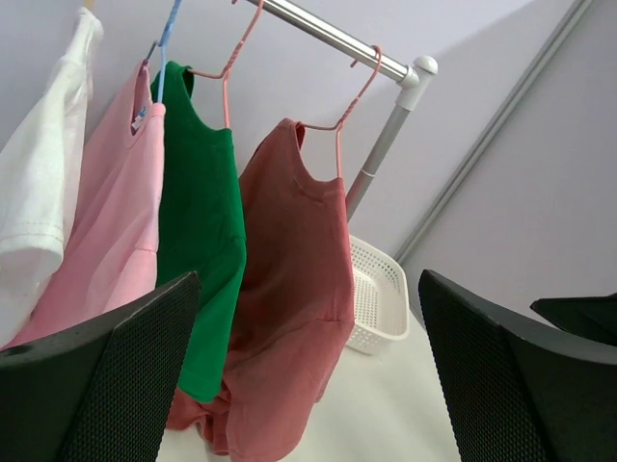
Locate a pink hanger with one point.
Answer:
[344, 116]

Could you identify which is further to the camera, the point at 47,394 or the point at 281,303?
the point at 281,303

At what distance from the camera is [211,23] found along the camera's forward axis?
2.020ft

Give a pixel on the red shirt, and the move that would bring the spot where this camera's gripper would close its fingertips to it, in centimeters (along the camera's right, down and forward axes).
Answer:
(290, 297), offset (-2.4, 6.2, 32.1)

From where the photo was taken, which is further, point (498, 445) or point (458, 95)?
point (458, 95)

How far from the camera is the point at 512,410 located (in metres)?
0.08

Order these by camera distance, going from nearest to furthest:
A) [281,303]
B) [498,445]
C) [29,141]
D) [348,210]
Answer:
[498,445] < [29,141] < [281,303] < [348,210]

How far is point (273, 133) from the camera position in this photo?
622 millimetres

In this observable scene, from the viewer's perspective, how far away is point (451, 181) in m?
1.08

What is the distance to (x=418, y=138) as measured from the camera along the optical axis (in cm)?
94.4

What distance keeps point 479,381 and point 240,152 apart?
74.3cm

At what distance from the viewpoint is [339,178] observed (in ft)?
1.39

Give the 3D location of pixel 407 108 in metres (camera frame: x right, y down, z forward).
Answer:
(0.118, -0.156, 0.465)

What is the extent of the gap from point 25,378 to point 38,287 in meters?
0.25

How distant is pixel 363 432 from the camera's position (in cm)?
63.8

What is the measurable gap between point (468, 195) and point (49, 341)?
1097 mm

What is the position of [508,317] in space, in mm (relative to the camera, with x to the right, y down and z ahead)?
(51, 22, 97)

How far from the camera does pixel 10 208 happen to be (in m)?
0.23

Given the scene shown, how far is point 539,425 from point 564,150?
98.0 cm
